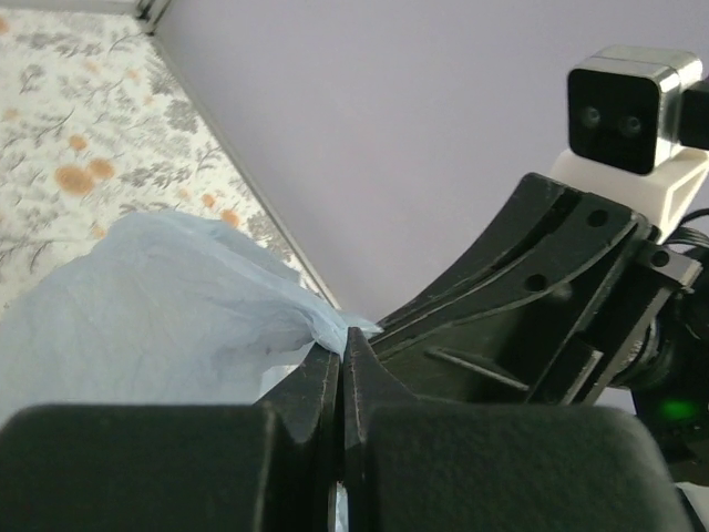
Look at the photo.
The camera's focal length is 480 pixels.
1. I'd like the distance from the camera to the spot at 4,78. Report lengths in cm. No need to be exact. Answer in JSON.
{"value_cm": 52}
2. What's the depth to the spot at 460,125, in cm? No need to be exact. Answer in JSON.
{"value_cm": 64}
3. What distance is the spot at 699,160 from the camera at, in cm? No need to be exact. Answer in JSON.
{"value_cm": 19}
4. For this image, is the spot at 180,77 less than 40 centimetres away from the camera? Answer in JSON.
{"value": false}
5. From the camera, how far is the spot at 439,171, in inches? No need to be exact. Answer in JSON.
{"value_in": 27}
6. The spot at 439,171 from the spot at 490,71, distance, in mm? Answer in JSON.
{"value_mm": 144}
